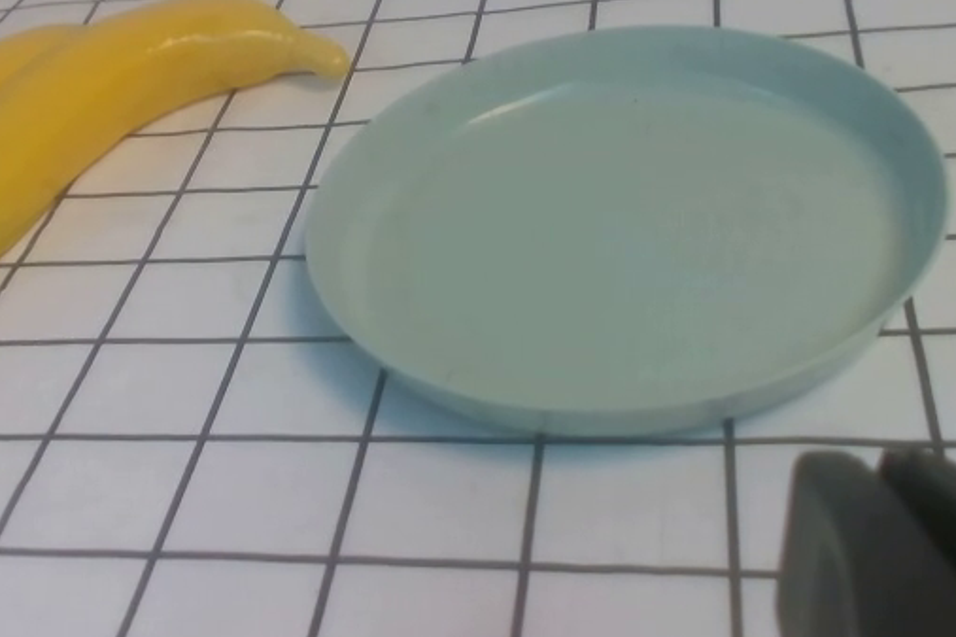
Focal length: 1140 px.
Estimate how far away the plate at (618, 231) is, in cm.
34.1
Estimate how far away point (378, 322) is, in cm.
35.1
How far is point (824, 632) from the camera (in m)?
0.07
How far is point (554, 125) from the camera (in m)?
0.41
